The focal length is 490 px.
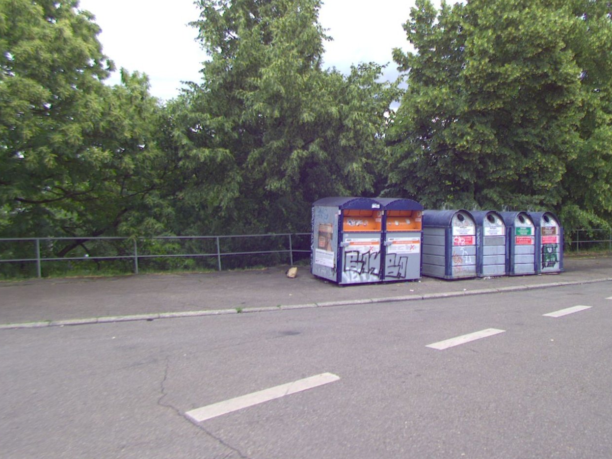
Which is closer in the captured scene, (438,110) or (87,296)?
(87,296)

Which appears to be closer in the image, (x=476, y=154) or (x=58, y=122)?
(x=58, y=122)

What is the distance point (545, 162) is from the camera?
55.4 feet

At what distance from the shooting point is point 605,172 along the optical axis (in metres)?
17.8

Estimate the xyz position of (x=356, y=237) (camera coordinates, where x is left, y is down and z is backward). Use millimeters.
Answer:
(-1118, 176, -10767)

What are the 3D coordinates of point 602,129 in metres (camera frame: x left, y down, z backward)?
(-10.90, -3.52, -17.34)

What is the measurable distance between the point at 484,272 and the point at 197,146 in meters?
8.08

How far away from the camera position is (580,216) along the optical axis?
694 inches

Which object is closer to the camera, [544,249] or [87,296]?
[87,296]

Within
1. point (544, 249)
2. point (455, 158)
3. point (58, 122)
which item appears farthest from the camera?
point (455, 158)

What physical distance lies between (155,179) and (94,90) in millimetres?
4124

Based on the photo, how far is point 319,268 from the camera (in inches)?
452

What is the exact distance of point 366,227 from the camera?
36.6ft

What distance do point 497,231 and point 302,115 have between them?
18.9ft

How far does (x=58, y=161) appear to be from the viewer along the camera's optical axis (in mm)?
11402

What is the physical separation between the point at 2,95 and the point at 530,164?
48.9 feet

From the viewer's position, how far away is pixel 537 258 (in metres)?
13.0

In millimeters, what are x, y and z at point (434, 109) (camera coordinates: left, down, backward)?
(-4273, -3837, -15888)

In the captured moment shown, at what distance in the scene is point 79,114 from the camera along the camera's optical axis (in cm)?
1025

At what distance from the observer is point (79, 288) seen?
33.5ft

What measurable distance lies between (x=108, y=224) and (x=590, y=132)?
18420 millimetres

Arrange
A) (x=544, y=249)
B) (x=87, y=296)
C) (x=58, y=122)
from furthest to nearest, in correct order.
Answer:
1. (x=544, y=249)
2. (x=58, y=122)
3. (x=87, y=296)

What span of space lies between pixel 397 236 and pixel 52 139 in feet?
24.4
